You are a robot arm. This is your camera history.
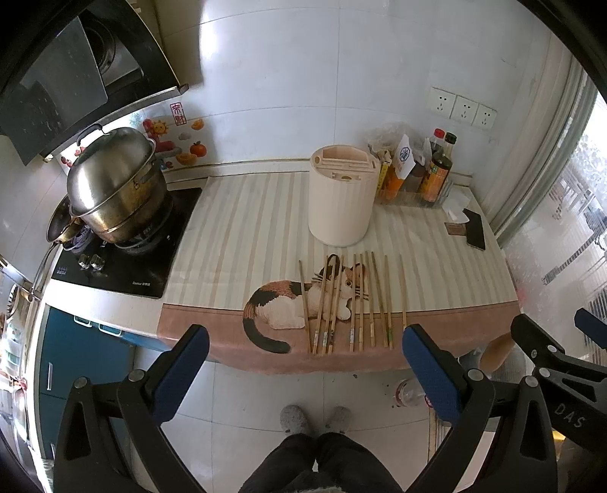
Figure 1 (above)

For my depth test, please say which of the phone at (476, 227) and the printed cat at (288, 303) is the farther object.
the phone

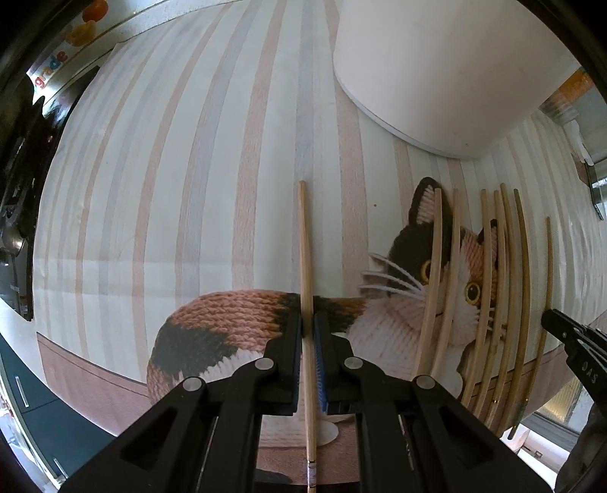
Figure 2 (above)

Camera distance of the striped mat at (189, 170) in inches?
about 5.4 in

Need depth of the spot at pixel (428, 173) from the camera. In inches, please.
about 5.5 in

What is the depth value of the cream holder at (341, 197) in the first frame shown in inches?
about 17.3 in

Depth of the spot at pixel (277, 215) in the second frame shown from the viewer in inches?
about 5.3 in

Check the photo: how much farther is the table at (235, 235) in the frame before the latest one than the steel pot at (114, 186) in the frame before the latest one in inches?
about 8.7 in

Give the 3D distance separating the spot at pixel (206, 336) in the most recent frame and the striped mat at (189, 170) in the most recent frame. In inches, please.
about 4.4 in

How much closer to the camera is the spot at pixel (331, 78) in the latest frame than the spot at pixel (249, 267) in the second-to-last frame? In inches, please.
15.8 in

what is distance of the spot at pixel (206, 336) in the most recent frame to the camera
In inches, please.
about 5.0 in

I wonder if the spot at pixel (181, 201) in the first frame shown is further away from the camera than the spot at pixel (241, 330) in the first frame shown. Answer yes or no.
yes

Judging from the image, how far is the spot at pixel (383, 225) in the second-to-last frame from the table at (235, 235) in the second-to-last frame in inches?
about 16.0 in

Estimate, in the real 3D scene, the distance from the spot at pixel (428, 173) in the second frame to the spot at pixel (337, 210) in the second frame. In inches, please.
about 3.0 in

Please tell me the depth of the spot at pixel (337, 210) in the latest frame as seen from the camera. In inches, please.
about 5.3 in

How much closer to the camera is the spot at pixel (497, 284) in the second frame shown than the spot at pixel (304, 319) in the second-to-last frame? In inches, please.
13.6 in

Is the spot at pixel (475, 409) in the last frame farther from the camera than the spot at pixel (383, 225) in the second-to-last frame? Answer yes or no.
no

